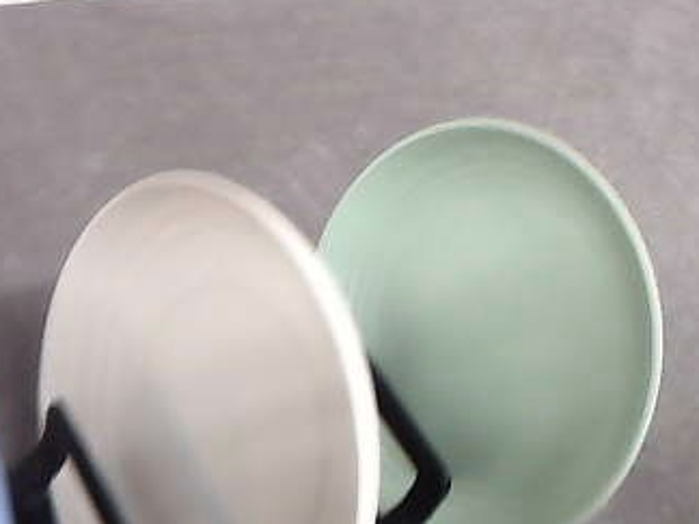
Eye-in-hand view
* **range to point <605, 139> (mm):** 796
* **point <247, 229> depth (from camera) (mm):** 365
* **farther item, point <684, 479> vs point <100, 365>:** point <684, 479>
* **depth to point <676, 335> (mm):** 663
